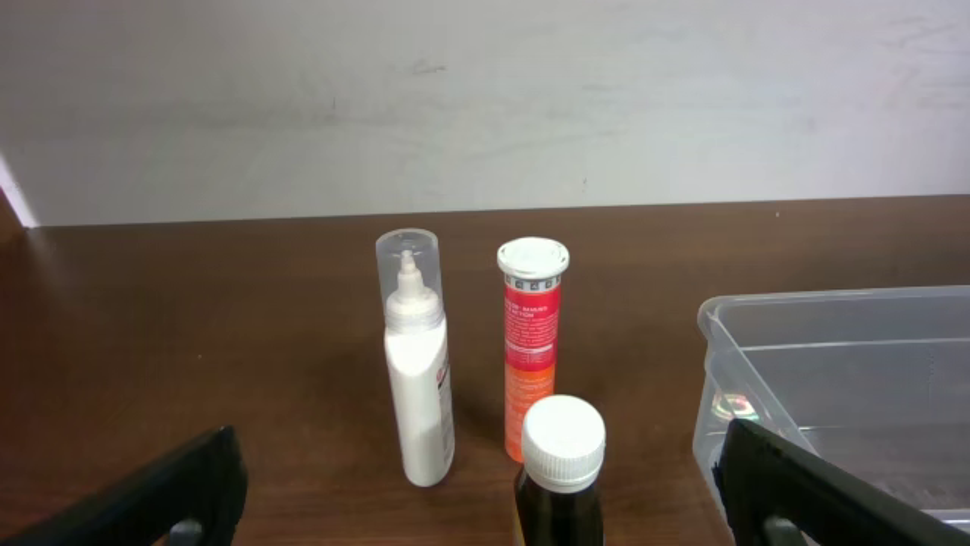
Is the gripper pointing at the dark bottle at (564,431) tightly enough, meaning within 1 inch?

no

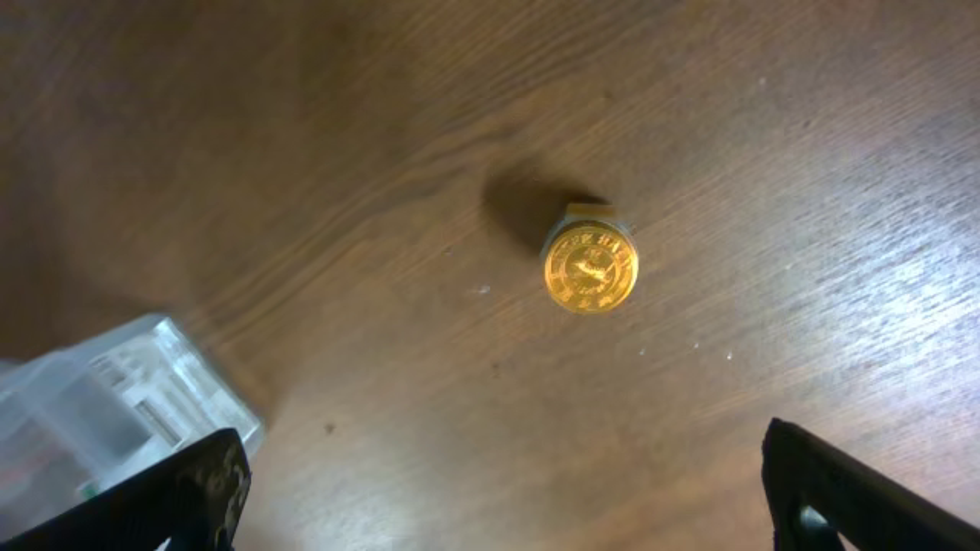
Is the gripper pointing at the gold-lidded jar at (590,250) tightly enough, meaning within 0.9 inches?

no

